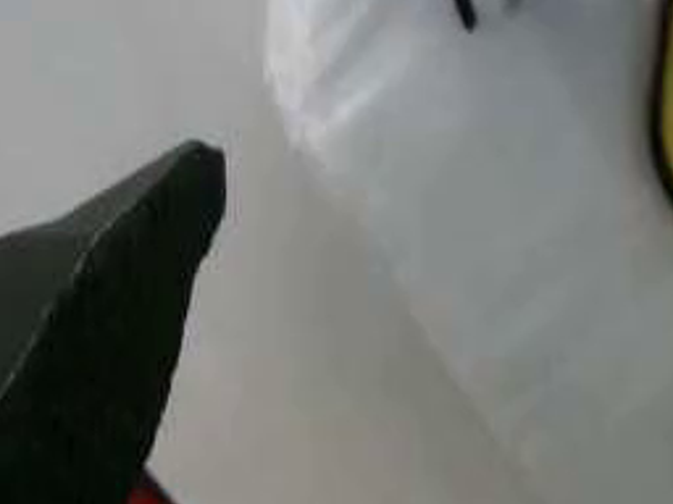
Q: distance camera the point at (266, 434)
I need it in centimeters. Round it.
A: Close to 72 centimeters.
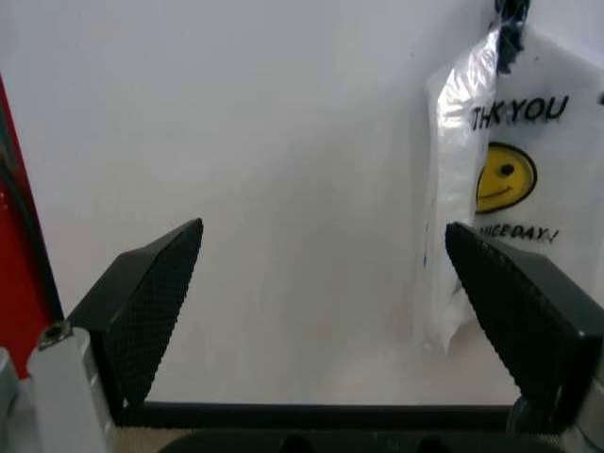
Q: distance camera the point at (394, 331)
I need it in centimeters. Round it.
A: Close to 59 centimeters.
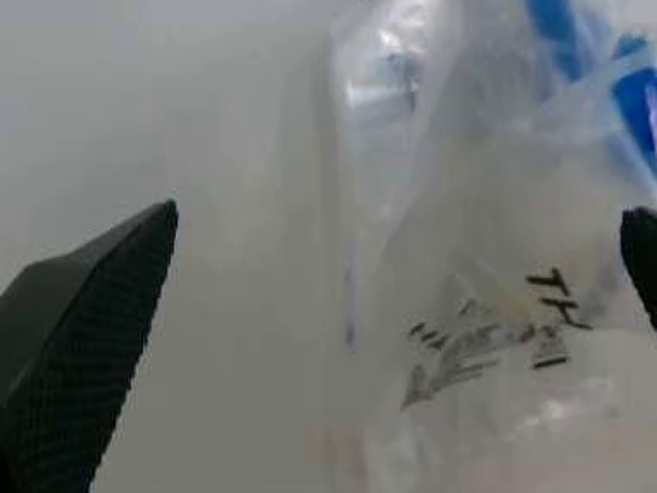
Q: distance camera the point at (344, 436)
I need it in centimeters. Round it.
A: Close to 58 centimeters.
